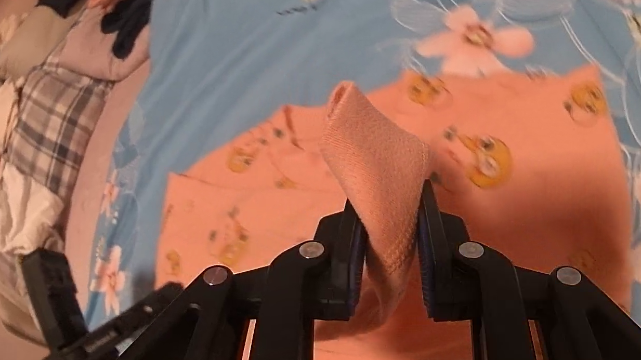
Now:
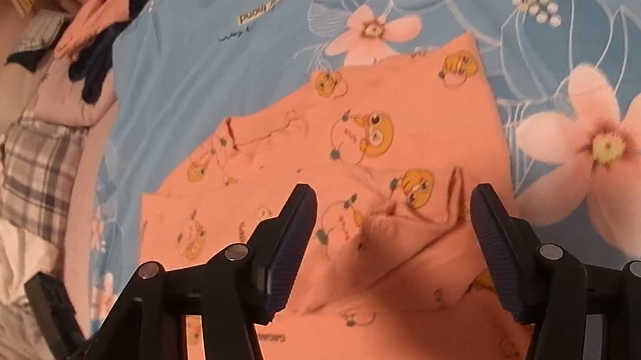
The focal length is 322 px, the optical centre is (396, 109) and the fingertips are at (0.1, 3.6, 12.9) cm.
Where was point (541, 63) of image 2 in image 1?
out of view
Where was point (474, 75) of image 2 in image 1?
[603, 113]
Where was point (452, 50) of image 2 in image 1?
[578, 80]
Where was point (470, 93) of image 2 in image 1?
[599, 134]
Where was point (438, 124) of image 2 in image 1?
[564, 164]
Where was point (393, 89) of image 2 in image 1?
[508, 112]
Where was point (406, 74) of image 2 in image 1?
[524, 97]
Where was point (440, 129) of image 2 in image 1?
[565, 169]
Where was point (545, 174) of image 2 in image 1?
out of view
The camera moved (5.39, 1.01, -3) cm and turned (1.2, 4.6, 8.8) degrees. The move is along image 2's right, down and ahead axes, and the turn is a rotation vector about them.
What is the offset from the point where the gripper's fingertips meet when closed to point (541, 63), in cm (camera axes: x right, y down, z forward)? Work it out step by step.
Same point in image 1: out of view, so can't triangulate
Depth ≈ 18.4 cm
Right of the camera ≈ 9.0 cm
Down from the camera ≈ -2.9 cm
From the fingertips = (right, down, depth) - fingertips = (9.0, -2.9, 18.4) - (0.1, 3.6, 12.9) = (8.9, -6.5, 5.5) cm
Between the fingers? no
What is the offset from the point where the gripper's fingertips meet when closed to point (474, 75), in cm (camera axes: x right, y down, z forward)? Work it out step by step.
Same point in image 1: (603, 113)
Lens distortion: too large to triangulate
Depth ≈ 19.1 cm
Right of the camera ≈ 4.8 cm
Down from the camera ≈ -2.1 cm
From the fingertips = (right, down, depth) - fingertips = (4.8, -2.1, 19.1) - (0.1, 3.6, 12.9) = (4.7, -5.7, 6.2) cm
Between the fingers? no
